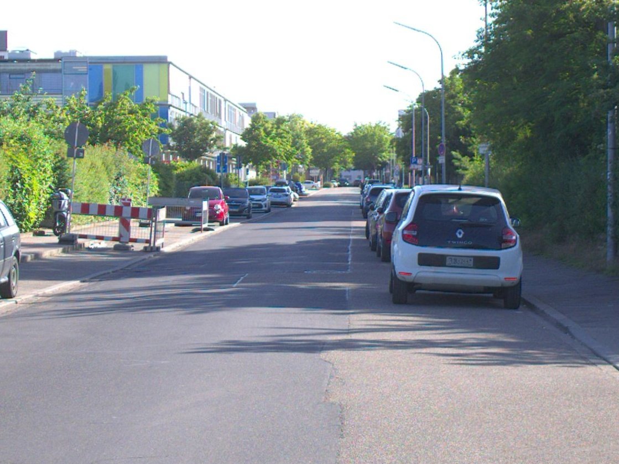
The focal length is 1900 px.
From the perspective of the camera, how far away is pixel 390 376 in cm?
1538

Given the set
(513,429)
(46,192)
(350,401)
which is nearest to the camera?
(513,429)

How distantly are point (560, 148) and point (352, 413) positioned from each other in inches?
1268

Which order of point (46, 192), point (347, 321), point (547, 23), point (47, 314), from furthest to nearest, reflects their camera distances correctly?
1. point (46, 192)
2. point (547, 23)
3. point (47, 314)
4. point (347, 321)

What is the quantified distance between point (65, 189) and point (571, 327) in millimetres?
32100

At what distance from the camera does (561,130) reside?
4397cm

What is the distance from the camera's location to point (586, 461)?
10.7 meters

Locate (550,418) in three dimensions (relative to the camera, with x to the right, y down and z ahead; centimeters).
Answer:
(161, 124, 1279)

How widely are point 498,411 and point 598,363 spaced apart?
15.5 feet

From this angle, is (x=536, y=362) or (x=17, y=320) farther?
(x=17, y=320)

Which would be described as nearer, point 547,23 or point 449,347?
point 449,347

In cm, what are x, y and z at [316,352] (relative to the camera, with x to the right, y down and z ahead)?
(6, 109, 1737)

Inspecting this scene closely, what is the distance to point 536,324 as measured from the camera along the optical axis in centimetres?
2216

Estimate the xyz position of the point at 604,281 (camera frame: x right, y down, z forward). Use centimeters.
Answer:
(481, 80, 3111)

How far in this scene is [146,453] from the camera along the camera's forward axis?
10495 millimetres

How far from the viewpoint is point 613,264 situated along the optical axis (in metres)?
32.5

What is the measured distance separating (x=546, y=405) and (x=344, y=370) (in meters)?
2.55

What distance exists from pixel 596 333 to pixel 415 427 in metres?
8.89

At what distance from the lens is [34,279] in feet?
103

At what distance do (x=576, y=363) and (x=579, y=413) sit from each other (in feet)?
14.3

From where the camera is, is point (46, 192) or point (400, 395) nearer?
point (400, 395)

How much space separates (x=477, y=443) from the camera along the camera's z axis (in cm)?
1137

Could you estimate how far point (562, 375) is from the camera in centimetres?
1615
